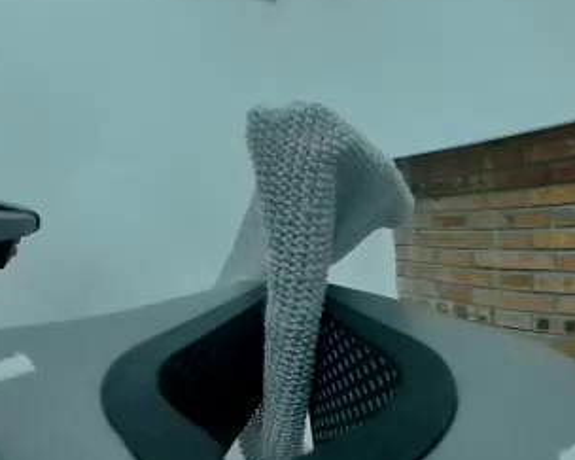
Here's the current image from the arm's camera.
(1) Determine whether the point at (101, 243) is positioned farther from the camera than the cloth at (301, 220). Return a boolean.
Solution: true
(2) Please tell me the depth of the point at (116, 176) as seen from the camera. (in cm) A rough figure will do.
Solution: 71 cm
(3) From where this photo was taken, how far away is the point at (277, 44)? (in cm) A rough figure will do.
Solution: 88 cm
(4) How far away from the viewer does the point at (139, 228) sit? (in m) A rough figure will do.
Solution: 0.76 m
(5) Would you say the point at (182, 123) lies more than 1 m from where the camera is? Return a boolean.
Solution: false
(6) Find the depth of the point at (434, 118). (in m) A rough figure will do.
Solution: 0.67 m
